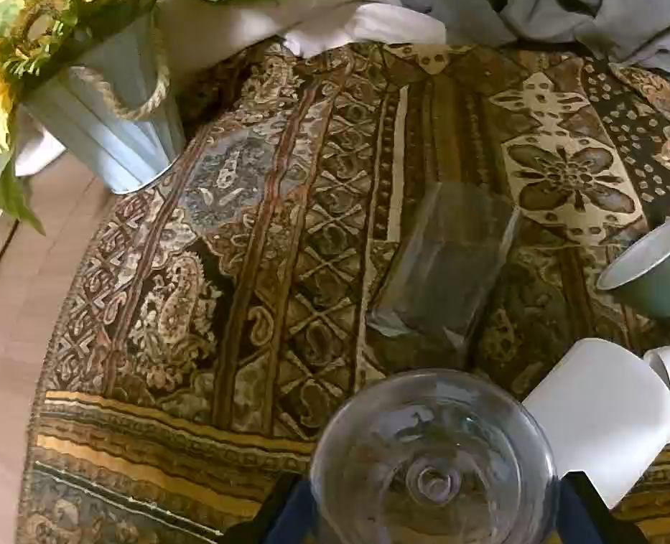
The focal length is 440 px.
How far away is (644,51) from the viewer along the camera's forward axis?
313mm

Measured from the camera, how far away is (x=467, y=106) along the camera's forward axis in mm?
381

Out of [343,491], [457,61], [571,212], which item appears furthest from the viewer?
[457,61]

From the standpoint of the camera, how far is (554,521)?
0.084 meters

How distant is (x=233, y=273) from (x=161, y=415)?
0.112m

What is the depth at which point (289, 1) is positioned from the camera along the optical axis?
0.384 m

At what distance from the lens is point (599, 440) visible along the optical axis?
143 mm

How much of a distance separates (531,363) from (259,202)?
0.240m

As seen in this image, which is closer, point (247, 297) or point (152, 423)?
point (152, 423)

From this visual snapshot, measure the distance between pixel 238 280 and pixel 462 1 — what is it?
0.315 meters

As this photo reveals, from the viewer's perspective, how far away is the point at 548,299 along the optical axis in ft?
0.814

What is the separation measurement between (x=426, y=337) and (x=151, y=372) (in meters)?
0.198

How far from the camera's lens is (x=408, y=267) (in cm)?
21.1

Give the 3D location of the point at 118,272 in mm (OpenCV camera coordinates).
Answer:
(-190, -8, 355)

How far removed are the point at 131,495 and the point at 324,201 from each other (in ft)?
0.811

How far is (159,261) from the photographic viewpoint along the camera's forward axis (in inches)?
13.68

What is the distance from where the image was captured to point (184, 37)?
39.6cm

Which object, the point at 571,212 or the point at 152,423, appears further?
the point at 571,212

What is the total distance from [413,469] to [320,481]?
0.024 m

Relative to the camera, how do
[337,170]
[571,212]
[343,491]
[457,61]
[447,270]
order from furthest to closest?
[457,61], [337,170], [571,212], [447,270], [343,491]

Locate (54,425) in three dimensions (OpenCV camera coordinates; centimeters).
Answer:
(-22.9, 10.2, 28.4)

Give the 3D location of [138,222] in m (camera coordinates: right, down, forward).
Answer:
(-0.186, -0.053, 0.388)

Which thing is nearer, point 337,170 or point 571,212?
point 571,212
